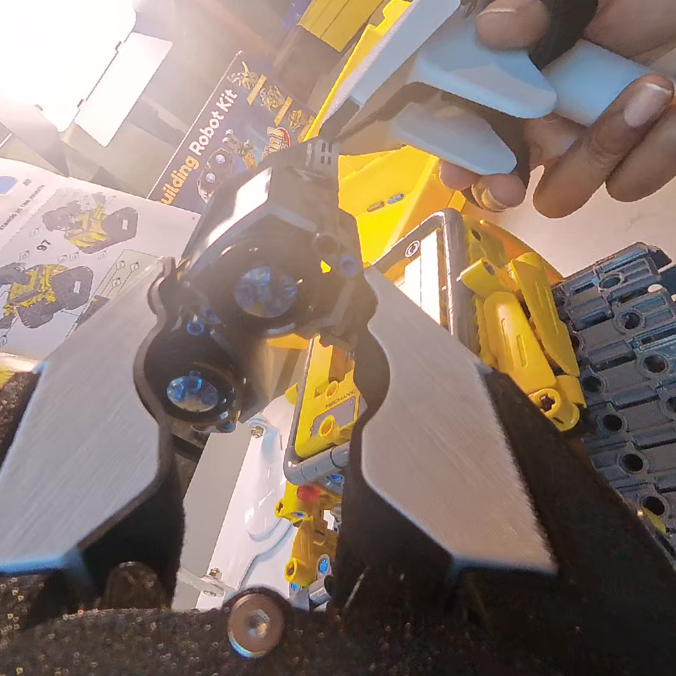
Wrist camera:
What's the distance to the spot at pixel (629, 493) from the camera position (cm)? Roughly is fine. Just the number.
15

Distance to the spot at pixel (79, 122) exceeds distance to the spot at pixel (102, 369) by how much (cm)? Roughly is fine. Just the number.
55

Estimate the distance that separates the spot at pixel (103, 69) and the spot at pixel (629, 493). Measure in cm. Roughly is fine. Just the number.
78

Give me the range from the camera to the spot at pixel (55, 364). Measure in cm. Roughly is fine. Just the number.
9

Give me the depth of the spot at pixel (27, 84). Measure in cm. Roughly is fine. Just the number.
53

